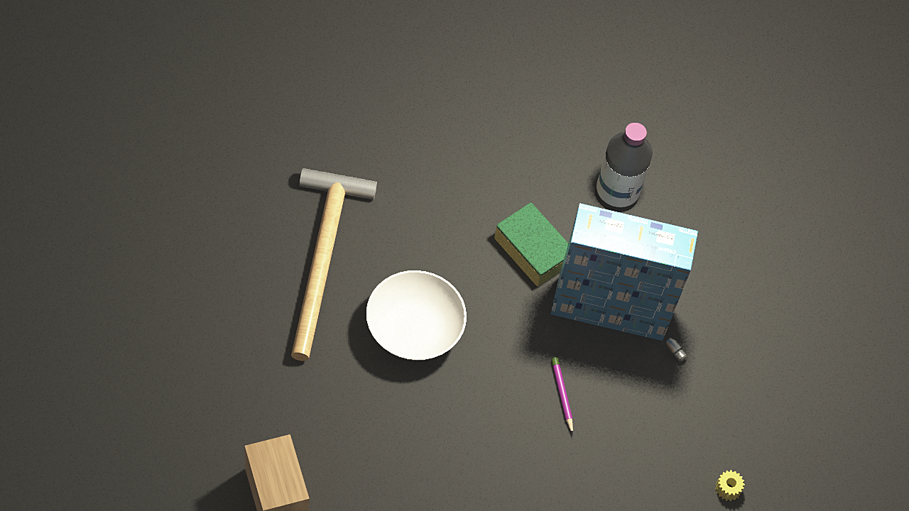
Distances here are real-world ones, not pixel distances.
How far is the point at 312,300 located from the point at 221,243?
6.63 inches

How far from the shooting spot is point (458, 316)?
2.776 m

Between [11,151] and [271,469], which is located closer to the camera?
[271,469]

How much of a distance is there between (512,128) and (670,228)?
40.1 cm

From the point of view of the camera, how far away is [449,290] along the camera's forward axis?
9.141ft

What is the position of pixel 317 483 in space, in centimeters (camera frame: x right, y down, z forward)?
(-18.4, 30.8, 266.6)

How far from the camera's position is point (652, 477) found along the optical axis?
271.3 centimetres

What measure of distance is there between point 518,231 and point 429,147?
0.678 feet

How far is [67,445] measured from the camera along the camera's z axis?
2.661m

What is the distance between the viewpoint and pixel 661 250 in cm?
264.3

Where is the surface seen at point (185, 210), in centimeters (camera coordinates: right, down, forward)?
(-38.8, -6.5, 285.3)

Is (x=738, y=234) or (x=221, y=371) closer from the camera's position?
(x=221, y=371)

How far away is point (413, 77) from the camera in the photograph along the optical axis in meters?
3.000

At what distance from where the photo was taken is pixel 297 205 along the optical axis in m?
2.873

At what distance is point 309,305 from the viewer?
9.078ft

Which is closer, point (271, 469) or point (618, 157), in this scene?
point (271, 469)

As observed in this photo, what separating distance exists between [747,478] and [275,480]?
0.653 m

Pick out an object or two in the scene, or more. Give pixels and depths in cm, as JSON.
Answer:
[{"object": "box", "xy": [623, 272], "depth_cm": 267.5}, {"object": "block", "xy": [275, 475], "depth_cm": 258.3}]
